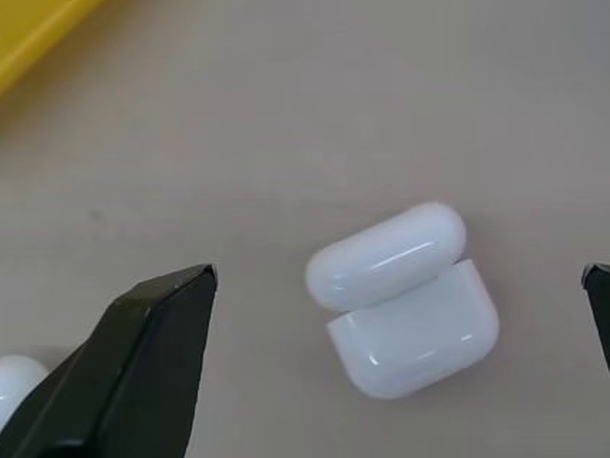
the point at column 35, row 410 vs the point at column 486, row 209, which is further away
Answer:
the point at column 486, row 209
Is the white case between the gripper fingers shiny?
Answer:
Yes, the white case has a shiny surface.
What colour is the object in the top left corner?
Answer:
Yellow
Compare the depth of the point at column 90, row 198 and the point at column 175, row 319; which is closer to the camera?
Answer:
the point at column 175, row 319
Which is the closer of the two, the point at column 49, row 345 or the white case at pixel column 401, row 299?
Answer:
the white case at pixel column 401, row 299
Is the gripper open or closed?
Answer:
It is open
